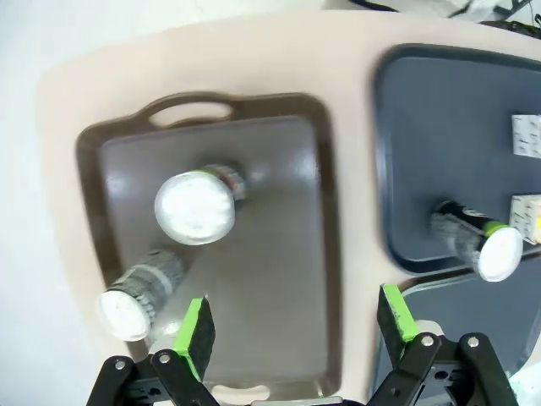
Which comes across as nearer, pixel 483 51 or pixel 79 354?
pixel 483 51

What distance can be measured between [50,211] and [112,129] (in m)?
0.16

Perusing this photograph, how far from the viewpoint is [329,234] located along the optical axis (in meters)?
0.33

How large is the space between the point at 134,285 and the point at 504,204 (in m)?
0.44

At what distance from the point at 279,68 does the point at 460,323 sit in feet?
1.36

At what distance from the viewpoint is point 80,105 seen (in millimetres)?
308

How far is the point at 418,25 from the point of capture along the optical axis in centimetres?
27.5

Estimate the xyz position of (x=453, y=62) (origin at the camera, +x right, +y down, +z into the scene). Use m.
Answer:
(0.211, -0.167, 0.281)

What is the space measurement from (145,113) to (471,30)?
1.285 ft

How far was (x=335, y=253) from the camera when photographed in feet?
1.10

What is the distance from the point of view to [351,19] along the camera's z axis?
0.28m

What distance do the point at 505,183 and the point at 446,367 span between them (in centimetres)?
34.3

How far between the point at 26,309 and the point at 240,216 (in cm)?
43.5

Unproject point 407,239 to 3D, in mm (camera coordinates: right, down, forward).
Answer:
(159, 38, 333)

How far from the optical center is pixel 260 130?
30.9cm

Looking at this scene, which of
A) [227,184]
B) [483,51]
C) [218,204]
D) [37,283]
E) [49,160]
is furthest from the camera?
[37,283]

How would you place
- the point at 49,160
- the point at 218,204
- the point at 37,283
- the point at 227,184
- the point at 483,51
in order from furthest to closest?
the point at 37,283 > the point at 49,160 > the point at 483,51 > the point at 227,184 > the point at 218,204

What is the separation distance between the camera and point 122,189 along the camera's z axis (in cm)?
32.9

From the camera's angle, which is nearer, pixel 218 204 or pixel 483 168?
pixel 218 204

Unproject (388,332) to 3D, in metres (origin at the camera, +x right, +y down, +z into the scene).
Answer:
(0.048, 0.051, 0.110)

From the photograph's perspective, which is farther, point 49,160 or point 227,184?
point 49,160

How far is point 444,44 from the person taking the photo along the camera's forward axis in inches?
10.92

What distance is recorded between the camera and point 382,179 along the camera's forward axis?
1.035 feet
